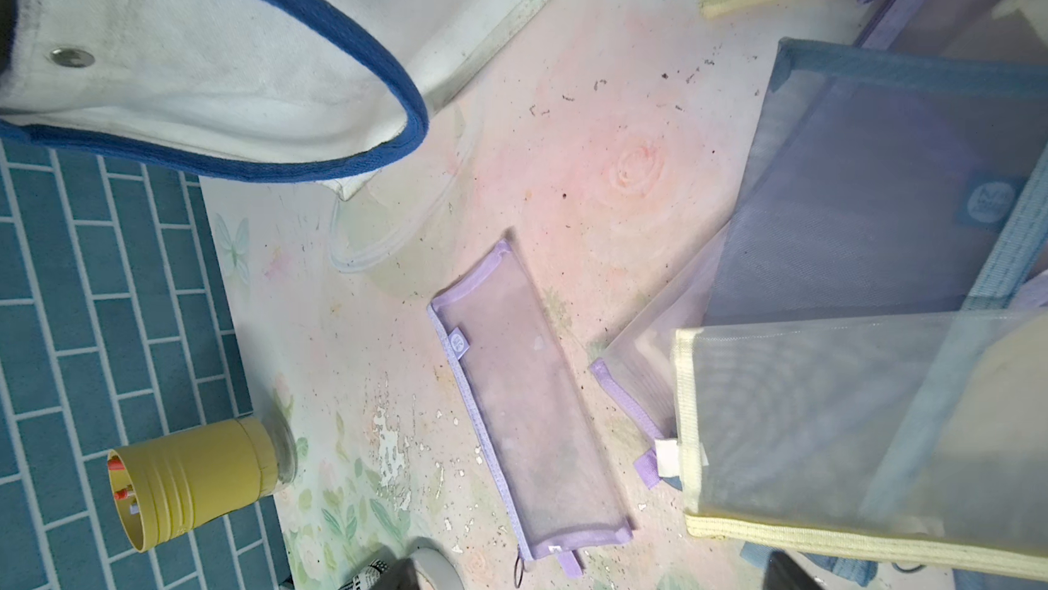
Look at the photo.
If the photo were cut along a vertical line running between the lilac pouch at (514, 377) and the yellow cup at (198, 472), which piece would hold the yellow cup at (198, 472), the right or left one? left
Would the test x < width / 2 evaluate to true for the yellow cup at (198, 472)? yes
